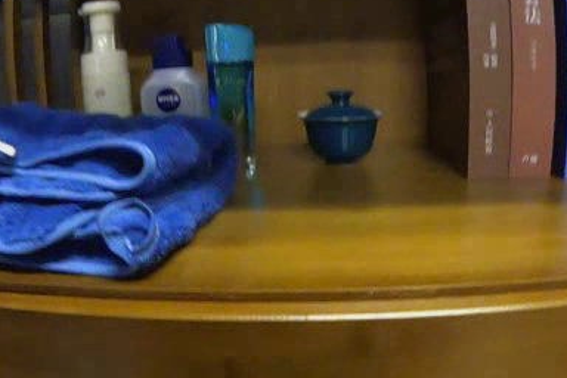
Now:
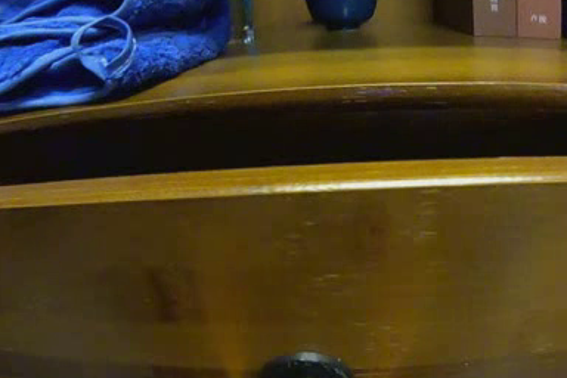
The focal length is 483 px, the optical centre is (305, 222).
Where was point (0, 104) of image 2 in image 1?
[22, 260]
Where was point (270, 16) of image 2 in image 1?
[271, 136]
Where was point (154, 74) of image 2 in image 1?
[171, 249]
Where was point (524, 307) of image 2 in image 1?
out of view
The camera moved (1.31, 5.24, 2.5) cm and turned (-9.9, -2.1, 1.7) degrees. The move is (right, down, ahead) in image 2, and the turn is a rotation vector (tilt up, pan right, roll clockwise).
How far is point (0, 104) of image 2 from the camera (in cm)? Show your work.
Same point in image 1: (22, 260)
Lens distortion: too large to triangulate
Estimated depth ~ 18.7 cm
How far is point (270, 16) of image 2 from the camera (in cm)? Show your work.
Same point in image 1: (271, 136)
Lens distortion: too large to triangulate
Estimated depth ~ 47.9 cm
